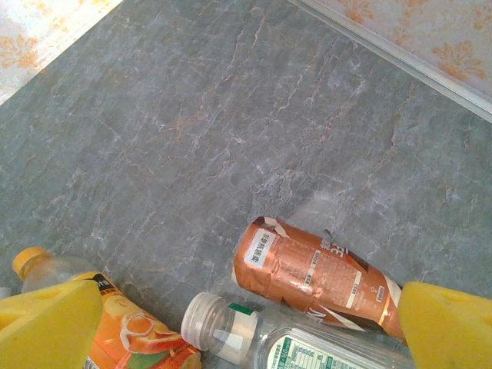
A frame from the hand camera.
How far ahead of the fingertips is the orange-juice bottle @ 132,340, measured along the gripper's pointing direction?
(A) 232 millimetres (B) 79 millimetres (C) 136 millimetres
(B)
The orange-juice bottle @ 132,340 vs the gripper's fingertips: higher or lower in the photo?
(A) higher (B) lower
(B)
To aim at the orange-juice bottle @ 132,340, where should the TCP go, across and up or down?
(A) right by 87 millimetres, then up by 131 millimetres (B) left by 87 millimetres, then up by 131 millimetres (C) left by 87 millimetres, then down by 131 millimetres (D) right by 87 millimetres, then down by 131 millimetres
(C)
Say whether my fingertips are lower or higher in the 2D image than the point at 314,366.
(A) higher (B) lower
(A)
